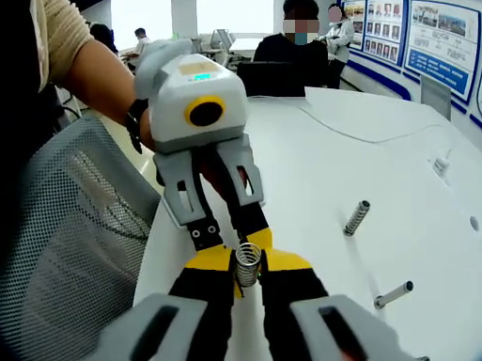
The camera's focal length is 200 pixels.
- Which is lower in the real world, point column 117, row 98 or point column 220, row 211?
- point column 220, row 211
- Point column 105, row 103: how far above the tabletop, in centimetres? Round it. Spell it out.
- fifteen centimetres
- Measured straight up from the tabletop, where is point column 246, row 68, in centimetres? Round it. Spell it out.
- ten centimetres
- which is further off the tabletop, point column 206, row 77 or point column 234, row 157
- point column 206, row 77
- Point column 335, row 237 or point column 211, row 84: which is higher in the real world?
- point column 211, row 84
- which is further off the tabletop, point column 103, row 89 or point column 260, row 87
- point column 103, row 89
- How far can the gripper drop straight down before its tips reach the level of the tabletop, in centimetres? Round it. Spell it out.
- nine centimetres
